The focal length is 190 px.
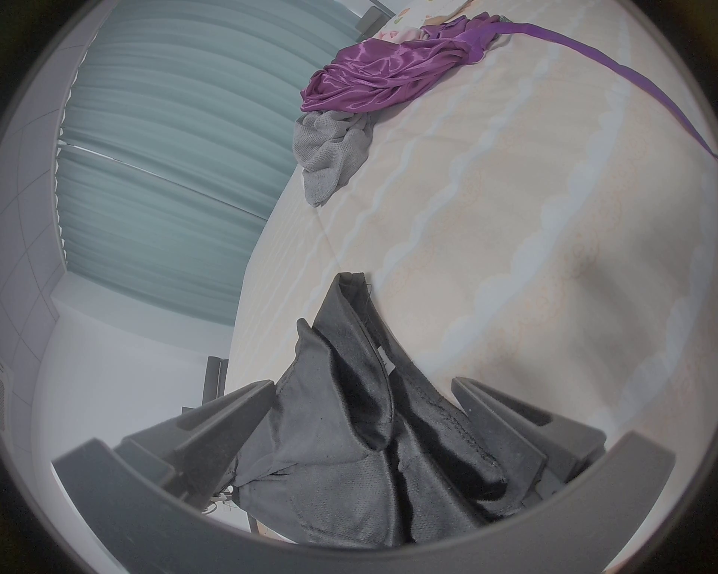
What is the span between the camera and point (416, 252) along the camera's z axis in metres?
0.133

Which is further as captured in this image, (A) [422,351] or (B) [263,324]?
(B) [263,324]

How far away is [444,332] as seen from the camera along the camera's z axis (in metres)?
0.101

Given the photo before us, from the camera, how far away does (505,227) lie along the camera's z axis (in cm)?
8.7

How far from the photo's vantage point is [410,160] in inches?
6.60

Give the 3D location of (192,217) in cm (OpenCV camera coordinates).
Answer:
(-142.6, -59.5, 128.1)

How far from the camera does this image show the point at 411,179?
6.25 inches

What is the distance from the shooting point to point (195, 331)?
1910 millimetres

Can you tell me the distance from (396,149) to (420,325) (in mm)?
198

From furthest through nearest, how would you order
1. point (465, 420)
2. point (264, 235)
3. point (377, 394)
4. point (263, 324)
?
point (264, 235)
point (263, 324)
point (377, 394)
point (465, 420)

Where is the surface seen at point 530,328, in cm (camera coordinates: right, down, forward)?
(7.6, 1.8, 6.7)

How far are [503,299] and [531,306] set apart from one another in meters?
0.014

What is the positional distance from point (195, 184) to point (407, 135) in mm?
1737

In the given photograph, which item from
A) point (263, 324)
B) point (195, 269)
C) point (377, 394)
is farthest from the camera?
point (195, 269)

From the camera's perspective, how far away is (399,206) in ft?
0.531

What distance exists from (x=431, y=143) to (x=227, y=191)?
1.678 meters

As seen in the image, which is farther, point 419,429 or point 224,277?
point 224,277

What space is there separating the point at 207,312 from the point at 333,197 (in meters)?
2.593

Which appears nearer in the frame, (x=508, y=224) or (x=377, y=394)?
(x=508, y=224)

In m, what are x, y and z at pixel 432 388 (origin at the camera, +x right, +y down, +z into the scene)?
(0.041, 0.056, 0.095)

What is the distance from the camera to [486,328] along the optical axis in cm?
8.3

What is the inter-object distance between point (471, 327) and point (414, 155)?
6.63 inches

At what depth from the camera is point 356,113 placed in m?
0.258
